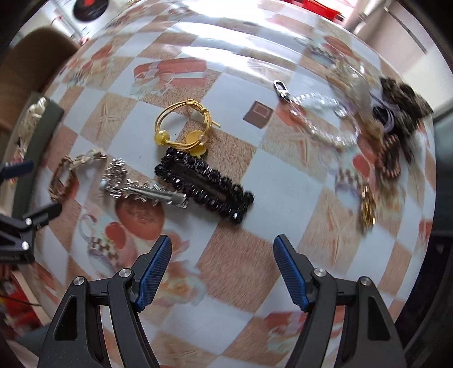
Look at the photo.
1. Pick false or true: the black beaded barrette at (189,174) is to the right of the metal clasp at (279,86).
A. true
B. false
B
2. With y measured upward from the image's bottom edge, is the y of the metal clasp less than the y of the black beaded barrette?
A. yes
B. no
B
